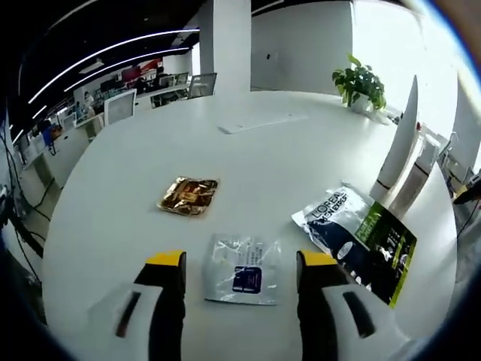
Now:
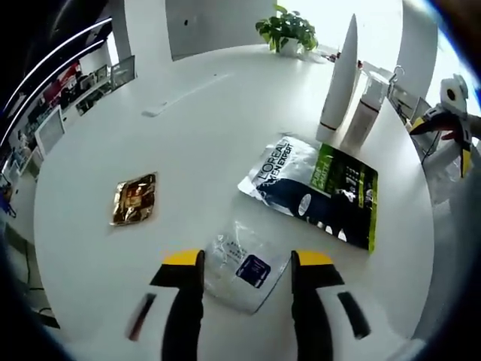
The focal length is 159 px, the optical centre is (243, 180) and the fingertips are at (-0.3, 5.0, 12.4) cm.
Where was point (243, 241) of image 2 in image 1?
[272, 257]
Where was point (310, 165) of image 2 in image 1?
[359, 218]
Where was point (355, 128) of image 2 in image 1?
[406, 191]
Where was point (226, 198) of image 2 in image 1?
[277, 223]
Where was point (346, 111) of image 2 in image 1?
[401, 173]
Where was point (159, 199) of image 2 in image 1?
[214, 203]
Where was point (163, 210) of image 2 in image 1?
[215, 213]
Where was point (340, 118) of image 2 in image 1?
[394, 179]
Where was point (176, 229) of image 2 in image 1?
[221, 233]
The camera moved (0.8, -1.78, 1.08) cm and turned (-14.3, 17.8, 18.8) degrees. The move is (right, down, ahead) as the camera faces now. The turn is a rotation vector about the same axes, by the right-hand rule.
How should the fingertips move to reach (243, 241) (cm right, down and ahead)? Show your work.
Same point in image 1: (272, 257)
Lens distortion: too large to triangulate
Estimated depth ~ 12.8 cm
Right of the camera ~ 0.0 cm
Down from the camera ~ 5.2 cm
From the fingertips = (right, down, depth) - fingertips = (0.0, 5.2, 12.8) - (-0.3, 5.0, 12.4) = (0.3, 0.2, 0.4) cm
Between the fingers? yes
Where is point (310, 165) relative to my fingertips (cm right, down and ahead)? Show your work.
Same point in image 1: (359, 218)
Lens distortion: too large to triangulate
Estimated depth ~ 17.0 cm
Right of the camera ~ 7.7 cm
Down from the camera ~ -1.7 cm
From the fingertips = (right, down, depth) - fingertips = (7.7, -1.7, 17.0) - (-0.3, 5.0, 12.4) = (8.0, -6.7, 4.6) cm
Between the fingers? no
